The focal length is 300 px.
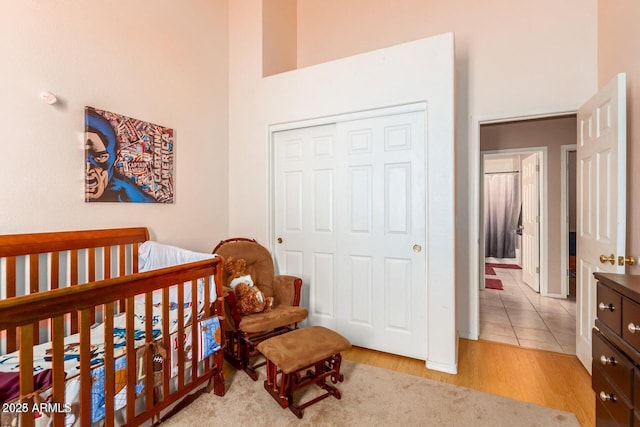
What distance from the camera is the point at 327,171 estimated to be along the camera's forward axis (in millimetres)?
2799

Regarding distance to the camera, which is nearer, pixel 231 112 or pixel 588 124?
pixel 588 124

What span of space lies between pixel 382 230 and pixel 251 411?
1576 millimetres

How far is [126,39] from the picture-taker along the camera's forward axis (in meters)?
2.28

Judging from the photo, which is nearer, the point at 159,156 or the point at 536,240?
the point at 159,156

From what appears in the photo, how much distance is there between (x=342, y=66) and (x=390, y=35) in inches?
38.5

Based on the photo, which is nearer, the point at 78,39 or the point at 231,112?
the point at 78,39

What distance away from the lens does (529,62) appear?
104 inches

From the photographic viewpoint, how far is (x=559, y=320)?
10.8ft

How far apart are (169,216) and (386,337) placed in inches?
83.3

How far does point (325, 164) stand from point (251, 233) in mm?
1061

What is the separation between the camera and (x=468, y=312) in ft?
9.38

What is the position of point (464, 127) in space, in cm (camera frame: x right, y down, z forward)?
(137, -81, 286)

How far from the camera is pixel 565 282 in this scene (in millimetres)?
4086

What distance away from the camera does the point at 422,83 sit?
2330mm

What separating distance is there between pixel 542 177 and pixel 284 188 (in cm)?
364

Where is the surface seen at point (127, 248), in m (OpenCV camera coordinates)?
(-1.44, 0.26, 2.26)

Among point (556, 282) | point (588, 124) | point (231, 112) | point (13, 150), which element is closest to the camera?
point (13, 150)

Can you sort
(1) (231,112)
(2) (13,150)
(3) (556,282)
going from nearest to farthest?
(2) (13,150) < (1) (231,112) < (3) (556,282)

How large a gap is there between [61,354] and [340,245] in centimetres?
198

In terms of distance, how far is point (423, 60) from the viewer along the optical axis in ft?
7.61

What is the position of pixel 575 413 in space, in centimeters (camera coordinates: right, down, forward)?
(150, 117, 177)

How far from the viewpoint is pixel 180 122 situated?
107 inches
